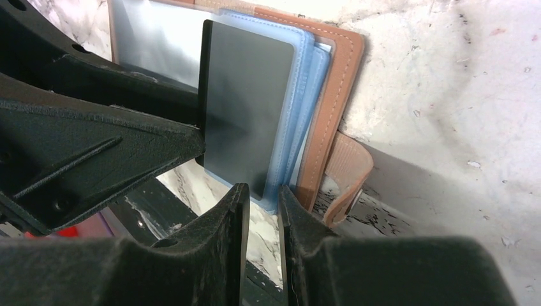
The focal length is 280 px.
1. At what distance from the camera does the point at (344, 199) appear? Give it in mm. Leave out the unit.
126
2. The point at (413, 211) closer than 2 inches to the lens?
No
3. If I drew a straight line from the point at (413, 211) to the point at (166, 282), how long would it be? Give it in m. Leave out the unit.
0.099
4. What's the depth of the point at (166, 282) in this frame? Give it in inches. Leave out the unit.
1.8
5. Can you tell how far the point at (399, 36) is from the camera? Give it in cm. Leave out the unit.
9.8
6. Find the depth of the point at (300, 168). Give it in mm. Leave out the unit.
137
